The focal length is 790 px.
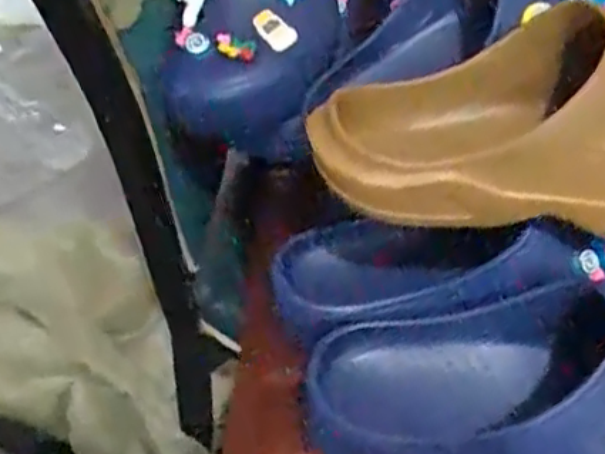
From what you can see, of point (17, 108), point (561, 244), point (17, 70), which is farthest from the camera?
point (17, 70)

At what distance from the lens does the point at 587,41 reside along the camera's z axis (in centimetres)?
43.8

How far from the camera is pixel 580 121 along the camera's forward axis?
0.386m

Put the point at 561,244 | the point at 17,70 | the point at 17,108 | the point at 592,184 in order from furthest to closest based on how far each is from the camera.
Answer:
the point at 17,70
the point at 17,108
the point at 561,244
the point at 592,184

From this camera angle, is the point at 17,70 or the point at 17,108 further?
the point at 17,70

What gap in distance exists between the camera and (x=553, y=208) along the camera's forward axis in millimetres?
418

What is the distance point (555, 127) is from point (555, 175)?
0.028m

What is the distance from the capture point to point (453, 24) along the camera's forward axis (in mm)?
550

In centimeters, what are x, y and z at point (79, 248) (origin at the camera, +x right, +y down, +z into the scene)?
(-32.2, 3.2, 119.3)

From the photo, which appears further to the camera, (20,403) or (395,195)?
(20,403)

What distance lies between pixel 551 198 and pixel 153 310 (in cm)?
77.9

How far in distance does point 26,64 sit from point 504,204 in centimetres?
147.4

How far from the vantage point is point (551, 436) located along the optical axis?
430 millimetres

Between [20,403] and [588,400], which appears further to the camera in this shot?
[20,403]

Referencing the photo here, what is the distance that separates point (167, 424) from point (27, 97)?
93.9cm

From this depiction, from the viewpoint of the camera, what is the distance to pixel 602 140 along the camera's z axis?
0.391 meters

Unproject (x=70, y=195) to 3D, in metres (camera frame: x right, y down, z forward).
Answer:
(-0.453, -0.061, 1.622)

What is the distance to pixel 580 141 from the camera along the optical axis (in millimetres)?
391

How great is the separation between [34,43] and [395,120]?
136.5 centimetres

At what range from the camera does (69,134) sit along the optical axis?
1.536 m

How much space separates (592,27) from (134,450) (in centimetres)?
66.2

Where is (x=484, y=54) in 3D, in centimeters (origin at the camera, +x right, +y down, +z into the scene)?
(10.5, -9.9, 45.2)

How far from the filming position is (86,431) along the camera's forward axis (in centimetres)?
93.1
